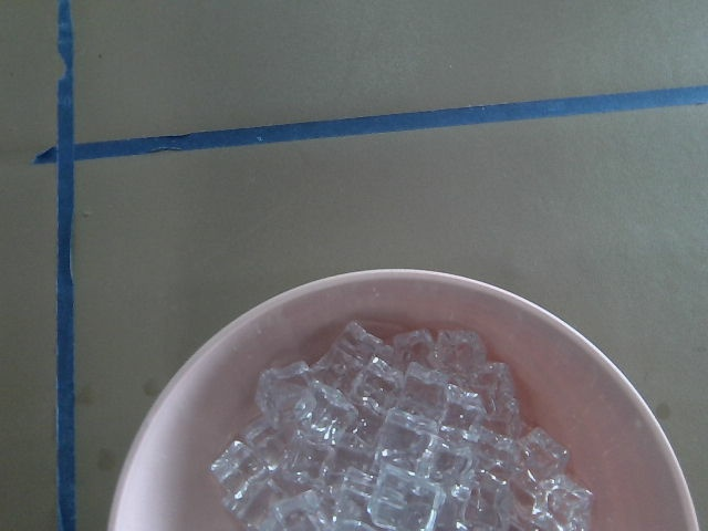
The spot at x=191, y=485 sits 22 centimetres from the camera.
The camera's distance to the spot at x=16, y=447 comes out to 28 centimetres.
The depth at the spot at x=331, y=196 is 29 centimetres.
Measured in 3D, the distance from the spot at x=139, y=368 to the spot at x=682, y=368 is 29 centimetres.
The front-to-back separation from the spot at x=613, y=471 back to the spot at x=139, y=368 is 8 centimetres.
From the lens, the spot at x=682, y=368 is about 27 centimetres away.
In camera coordinates, the spot at x=587, y=19 has a depth of 30 centimetres.
